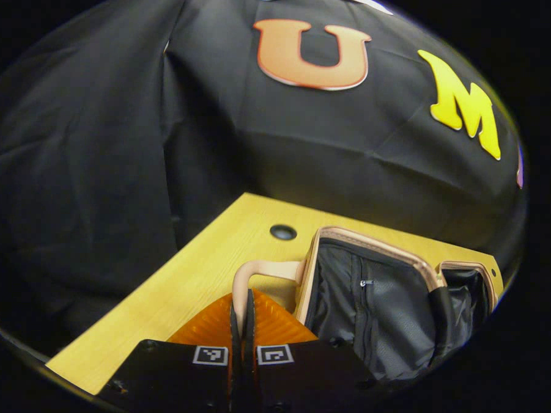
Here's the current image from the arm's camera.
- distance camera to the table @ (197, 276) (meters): 0.22
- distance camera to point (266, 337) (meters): 0.08
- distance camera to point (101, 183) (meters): 0.25
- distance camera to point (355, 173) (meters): 0.39
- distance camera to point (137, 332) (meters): 0.13
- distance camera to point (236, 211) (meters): 0.39
